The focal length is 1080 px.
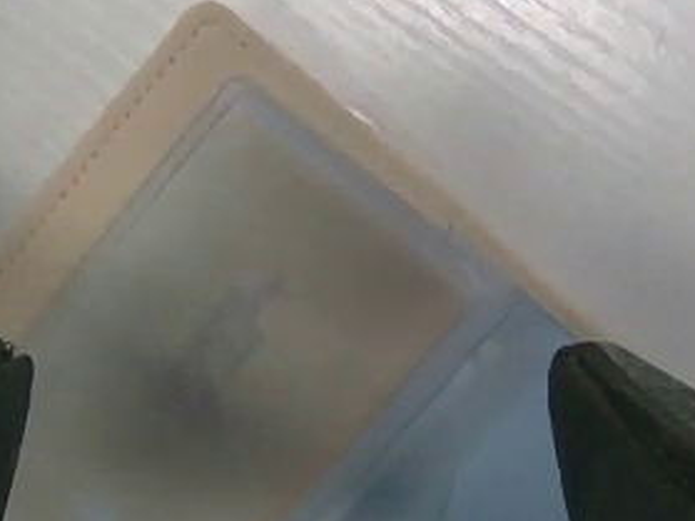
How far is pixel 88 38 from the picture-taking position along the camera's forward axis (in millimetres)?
197

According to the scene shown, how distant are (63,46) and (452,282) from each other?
8.4 cm

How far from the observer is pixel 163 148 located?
0.20 m

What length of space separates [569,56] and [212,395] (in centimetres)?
9.0

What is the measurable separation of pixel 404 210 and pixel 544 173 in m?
0.03

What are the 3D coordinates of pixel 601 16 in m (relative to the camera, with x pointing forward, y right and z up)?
(0.188, 0.044, 0.043)

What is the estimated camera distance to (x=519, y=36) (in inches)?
7.47

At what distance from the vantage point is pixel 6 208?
203 millimetres

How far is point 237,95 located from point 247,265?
31mm

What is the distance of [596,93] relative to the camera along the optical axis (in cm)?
19.0

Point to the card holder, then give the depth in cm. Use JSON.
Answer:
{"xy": [250, 280], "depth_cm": 20.0}

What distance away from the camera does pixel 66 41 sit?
0.20m

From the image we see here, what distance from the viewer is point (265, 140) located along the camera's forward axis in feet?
0.65

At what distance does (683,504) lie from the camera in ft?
0.33

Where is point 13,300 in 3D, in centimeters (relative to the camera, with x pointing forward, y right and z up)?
(20.5, -6.5, -0.8)
